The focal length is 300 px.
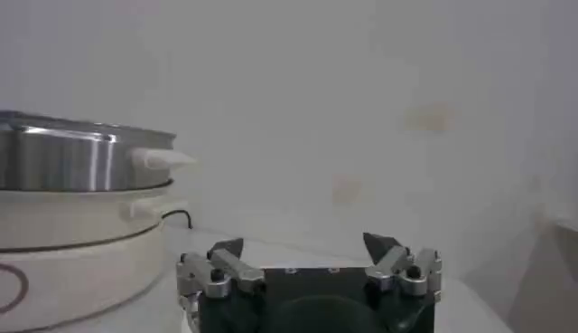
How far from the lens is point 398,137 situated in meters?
0.609

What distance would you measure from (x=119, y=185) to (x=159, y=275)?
0.644 feet

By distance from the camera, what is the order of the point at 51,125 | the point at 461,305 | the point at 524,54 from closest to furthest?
the point at 51,125
the point at 461,305
the point at 524,54

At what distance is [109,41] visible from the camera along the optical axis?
0.736 m

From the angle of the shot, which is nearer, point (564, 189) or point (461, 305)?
point (461, 305)

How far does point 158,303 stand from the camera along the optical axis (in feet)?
1.260

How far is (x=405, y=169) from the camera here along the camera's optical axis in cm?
61.0

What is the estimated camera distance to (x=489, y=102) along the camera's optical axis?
571mm

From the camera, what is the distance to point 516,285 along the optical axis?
58.2 centimetres

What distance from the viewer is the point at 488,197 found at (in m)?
0.583

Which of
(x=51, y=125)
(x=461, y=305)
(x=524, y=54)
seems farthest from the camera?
(x=524, y=54)

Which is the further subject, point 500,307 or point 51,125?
point 500,307

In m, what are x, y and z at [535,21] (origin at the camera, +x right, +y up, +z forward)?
(0.459, 0.281, 0.548)

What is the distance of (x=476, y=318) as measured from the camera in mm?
440

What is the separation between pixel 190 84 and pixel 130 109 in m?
0.175

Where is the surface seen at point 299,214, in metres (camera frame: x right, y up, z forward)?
(0.018, -0.096, 0.664)

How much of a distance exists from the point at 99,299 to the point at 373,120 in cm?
54.4

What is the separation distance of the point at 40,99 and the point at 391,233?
0.970 m

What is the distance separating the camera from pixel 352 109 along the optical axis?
0.624 m

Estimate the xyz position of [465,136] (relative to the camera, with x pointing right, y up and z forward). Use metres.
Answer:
(0.348, 0.069, 0.584)

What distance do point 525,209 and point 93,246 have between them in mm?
723

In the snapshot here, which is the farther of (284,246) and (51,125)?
(284,246)

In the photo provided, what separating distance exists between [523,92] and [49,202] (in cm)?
76.0
